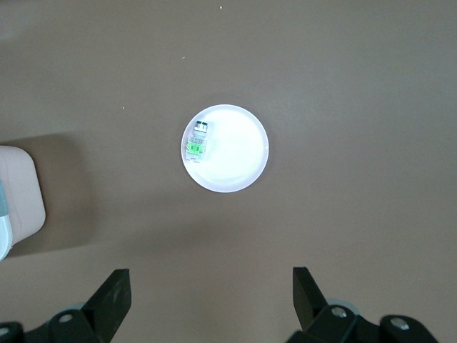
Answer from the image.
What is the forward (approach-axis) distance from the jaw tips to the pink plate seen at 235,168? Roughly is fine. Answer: Approximately 44 centimeters
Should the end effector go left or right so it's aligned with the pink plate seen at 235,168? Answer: Right
